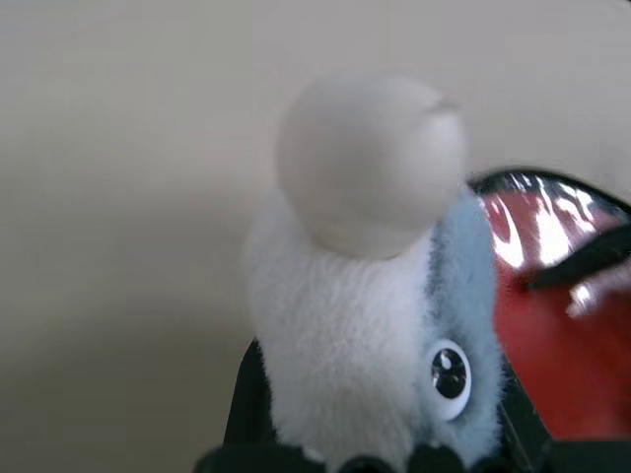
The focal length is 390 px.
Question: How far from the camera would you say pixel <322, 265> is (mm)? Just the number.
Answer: 78

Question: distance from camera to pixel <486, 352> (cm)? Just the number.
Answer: 7.8

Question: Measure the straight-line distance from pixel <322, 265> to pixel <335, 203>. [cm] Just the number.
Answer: 4.1

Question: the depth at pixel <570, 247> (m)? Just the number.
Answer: 0.211

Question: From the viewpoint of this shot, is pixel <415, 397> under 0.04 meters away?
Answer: no

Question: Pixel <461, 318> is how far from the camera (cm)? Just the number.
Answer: 7.9

